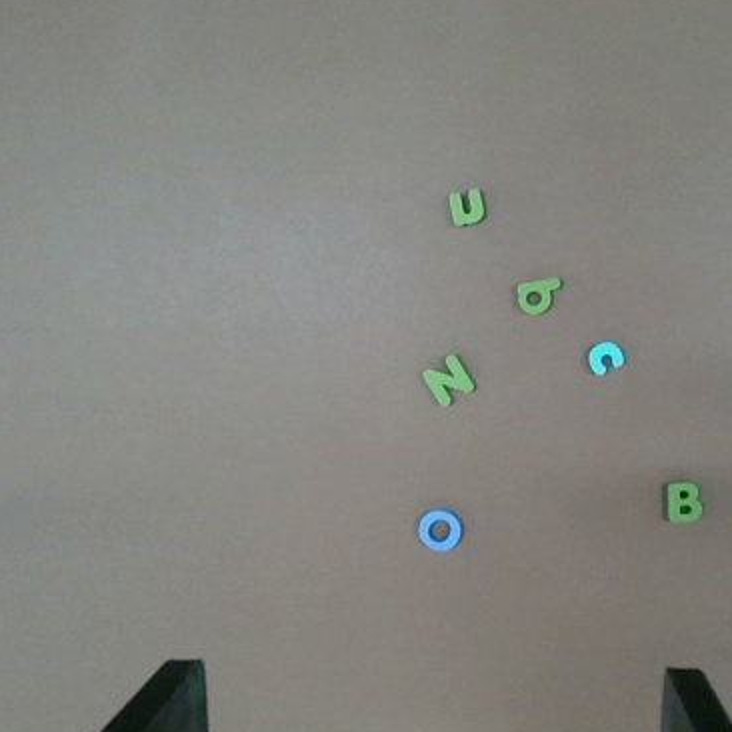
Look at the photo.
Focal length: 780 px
Question: How far does the hand have to reach forward to get level with the green letters at pixel [451, 381] (inches)?
Answer: approx. 16.9 inches

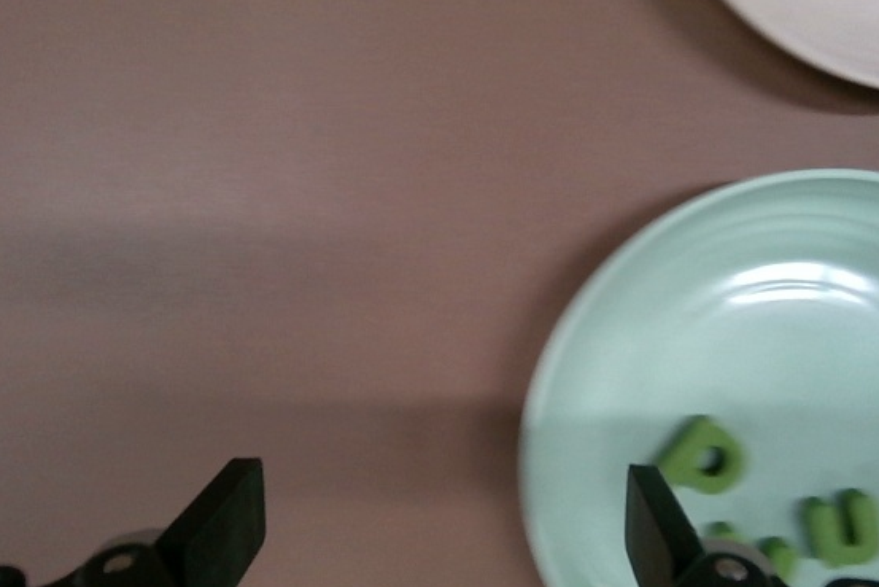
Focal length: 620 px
Question: How far does the hand have to reach forward to get level with the round-topped letter (inches)?
Answer: approx. 2.2 inches

